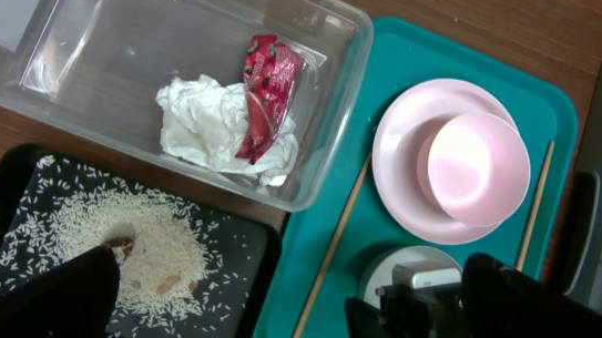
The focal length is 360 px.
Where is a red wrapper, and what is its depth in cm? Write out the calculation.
Location: (274, 62)
Endpoints: (241, 157), (280, 43)
Apparent span = sqrt((280 - 241)^2 + (157 - 43)^2) = 120 px
Actual span: about 12.1 cm
Depth = focal length * actual span / apparent span = 360 * 12.1 / 120 = 36.3 cm
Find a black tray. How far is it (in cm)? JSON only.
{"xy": [18, 175], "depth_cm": 35.2}
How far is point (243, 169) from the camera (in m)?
0.350
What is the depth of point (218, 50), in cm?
38.8
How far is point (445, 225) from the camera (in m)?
0.405
